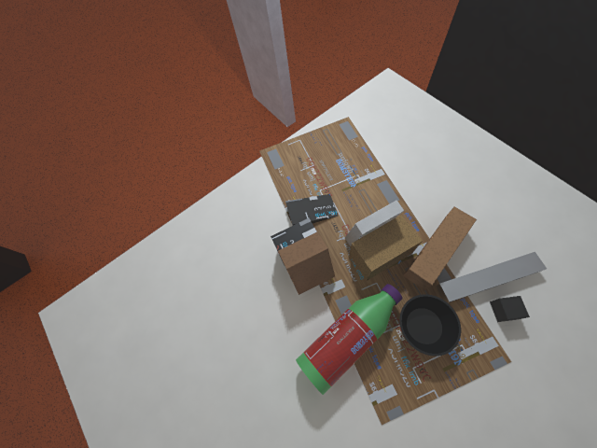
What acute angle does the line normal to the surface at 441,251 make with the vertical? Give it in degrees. 0
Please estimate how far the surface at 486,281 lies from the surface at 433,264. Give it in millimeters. 87
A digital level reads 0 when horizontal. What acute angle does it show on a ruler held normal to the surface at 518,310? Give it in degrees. 90
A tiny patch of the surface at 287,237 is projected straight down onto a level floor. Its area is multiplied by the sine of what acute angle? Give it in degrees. 90
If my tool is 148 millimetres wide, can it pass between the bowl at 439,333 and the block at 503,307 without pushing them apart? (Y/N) N
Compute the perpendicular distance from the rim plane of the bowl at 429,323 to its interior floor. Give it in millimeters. 26
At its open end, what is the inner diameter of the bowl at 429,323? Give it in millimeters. 77
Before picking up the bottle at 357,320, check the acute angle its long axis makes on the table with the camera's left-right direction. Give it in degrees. 41
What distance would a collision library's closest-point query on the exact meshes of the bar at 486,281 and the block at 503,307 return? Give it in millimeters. 17
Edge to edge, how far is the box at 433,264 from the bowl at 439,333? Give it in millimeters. 13
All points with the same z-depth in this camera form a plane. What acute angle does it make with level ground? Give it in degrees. 25
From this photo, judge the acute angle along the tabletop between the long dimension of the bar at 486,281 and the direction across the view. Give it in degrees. 17
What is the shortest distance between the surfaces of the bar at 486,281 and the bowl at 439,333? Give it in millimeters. 15
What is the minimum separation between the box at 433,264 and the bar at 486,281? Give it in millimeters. 10
